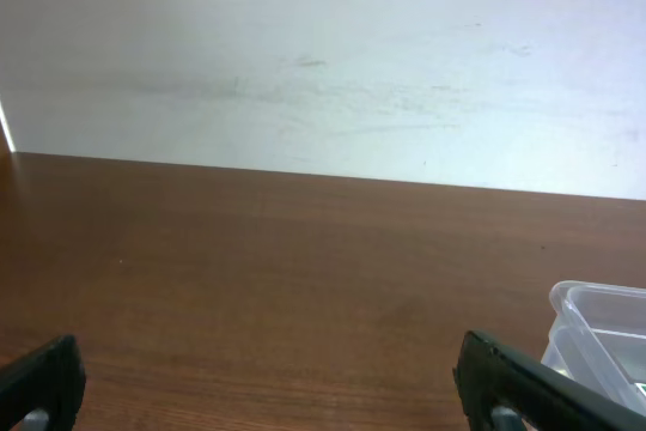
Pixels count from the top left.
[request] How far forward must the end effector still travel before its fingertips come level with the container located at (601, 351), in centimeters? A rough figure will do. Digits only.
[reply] 7
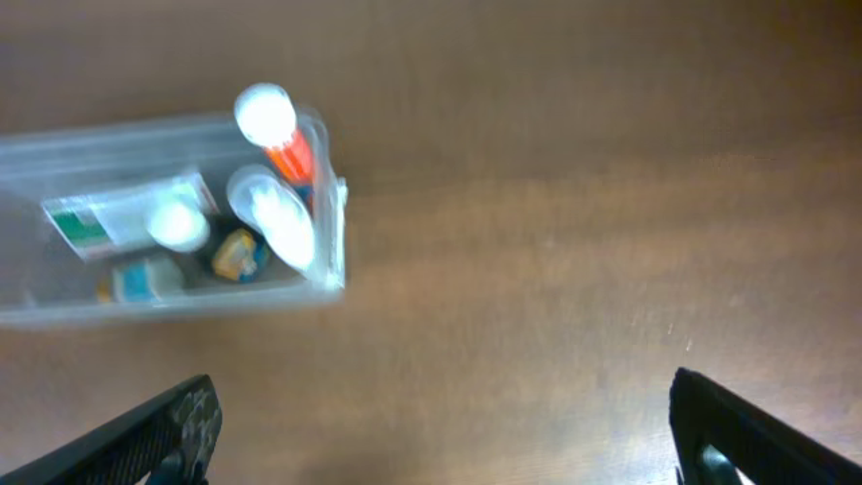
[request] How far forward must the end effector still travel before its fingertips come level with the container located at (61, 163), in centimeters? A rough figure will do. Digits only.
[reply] 28
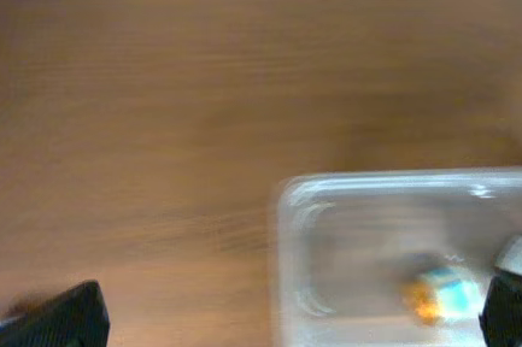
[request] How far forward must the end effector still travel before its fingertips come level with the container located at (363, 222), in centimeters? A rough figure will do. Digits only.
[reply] 24
